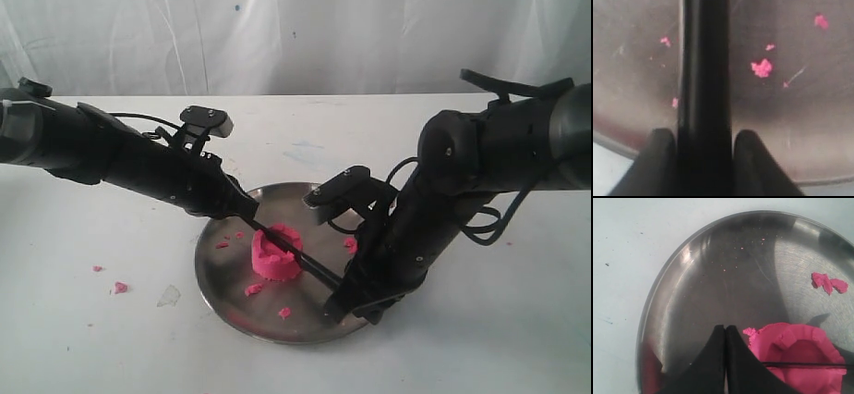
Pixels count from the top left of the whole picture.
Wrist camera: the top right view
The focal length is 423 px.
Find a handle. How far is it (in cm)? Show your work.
Position in the image: (705, 56)
Edges: (682, 76), (728, 76)
Size in the image = 728 - 682 = 46 px
True size: about 1.4 cm
Distance = focal length * true size / size in the image = 423 * 1.4 / 46 = 12.9 cm
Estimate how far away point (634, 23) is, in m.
0.141
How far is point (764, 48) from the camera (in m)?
0.141
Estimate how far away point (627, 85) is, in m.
0.144
